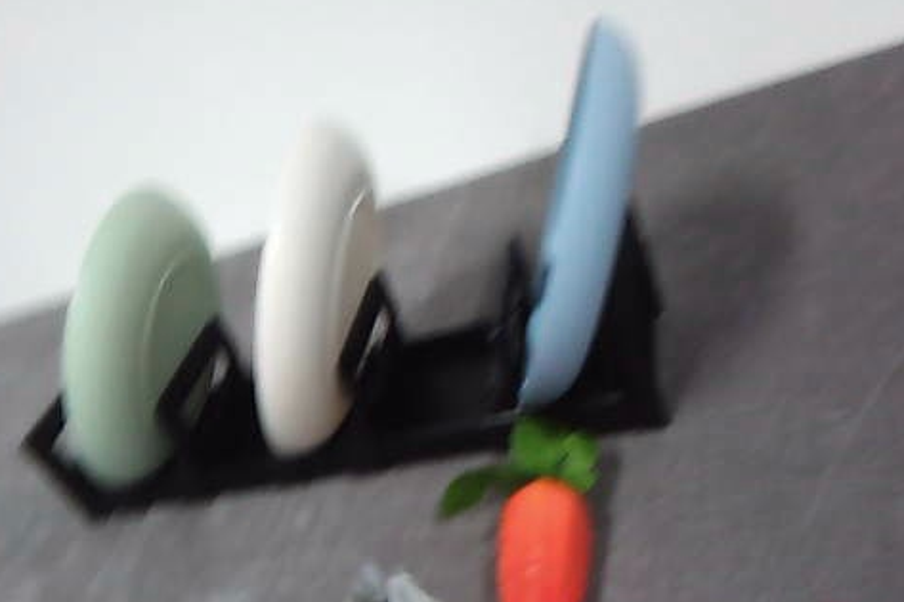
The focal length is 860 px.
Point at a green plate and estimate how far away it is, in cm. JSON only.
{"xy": [140, 331], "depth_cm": 49.4}
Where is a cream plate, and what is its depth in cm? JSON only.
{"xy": [316, 281], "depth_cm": 42.7}
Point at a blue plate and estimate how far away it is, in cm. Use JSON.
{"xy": [580, 205], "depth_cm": 37.0}
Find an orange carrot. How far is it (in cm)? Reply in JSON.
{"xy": [545, 587], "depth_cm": 36.4}
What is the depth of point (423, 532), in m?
0.463
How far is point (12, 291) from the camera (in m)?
1.023
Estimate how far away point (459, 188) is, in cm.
78.5
